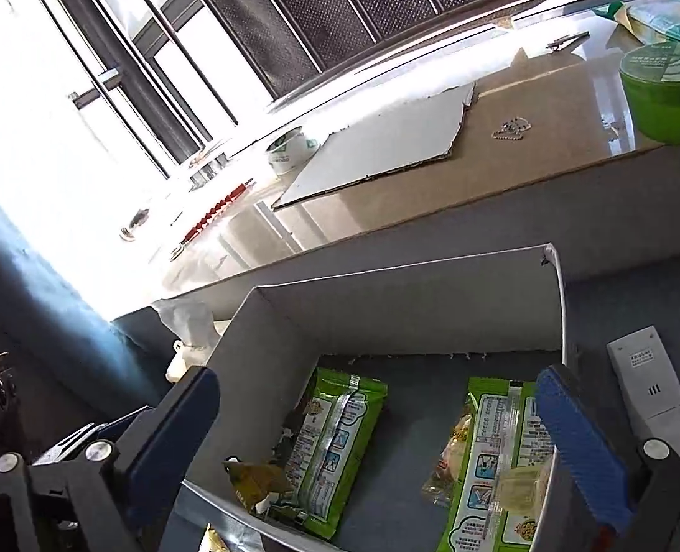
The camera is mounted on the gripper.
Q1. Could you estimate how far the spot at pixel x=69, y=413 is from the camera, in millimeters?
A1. 616 mm

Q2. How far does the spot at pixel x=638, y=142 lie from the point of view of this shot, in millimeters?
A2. 215 mm

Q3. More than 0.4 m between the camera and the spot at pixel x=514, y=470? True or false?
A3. False

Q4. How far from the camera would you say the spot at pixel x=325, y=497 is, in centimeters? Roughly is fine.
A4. 29 cm

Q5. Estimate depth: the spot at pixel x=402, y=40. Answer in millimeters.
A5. 578 mm

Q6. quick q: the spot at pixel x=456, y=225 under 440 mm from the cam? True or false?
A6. True

